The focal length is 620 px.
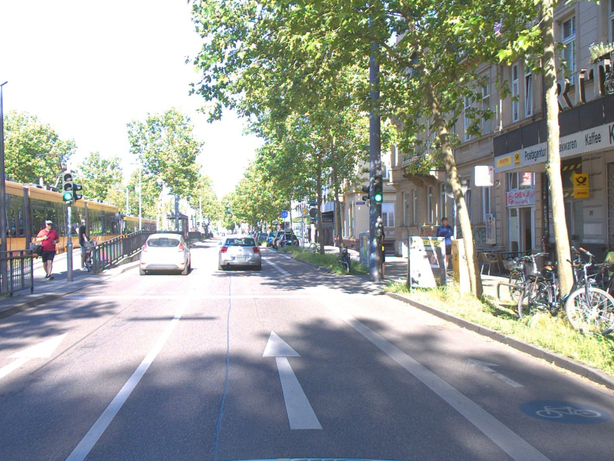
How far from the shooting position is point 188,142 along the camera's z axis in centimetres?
4755

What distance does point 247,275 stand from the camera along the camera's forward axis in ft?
77.9

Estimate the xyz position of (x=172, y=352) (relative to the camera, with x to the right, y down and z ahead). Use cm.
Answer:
(-173, 149, 797)

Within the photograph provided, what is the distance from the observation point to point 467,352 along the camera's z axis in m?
8.08

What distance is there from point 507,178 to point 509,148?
183 inches

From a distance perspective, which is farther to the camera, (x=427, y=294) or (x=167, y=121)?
(x=167, y=121)

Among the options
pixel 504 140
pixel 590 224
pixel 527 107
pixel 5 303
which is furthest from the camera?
pixel 527 107

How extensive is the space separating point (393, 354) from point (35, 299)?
28.5ft

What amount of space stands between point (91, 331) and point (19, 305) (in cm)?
332

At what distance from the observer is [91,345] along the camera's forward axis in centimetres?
835

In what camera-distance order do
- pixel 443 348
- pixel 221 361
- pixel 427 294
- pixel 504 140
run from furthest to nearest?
pixel 504 140
pixel 427 294
pixel 443 348
pixel 221 361

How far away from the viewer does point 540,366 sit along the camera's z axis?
7.20 m

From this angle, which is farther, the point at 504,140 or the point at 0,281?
the point at 504,140

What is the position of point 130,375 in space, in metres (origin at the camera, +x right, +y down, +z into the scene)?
(-1.86, 1.45, 6.51)

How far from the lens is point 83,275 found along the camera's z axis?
22.0 m

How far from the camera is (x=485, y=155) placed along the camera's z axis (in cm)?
2541

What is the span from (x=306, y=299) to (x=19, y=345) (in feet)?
24.7

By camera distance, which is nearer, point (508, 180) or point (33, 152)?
point (508, 180)

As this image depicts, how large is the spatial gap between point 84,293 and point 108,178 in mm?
65475

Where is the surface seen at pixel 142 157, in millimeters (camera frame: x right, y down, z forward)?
(-13181, -5527, 49619)

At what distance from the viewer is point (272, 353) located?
7.93 meters

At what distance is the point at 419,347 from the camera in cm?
845

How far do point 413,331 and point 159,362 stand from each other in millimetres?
4164
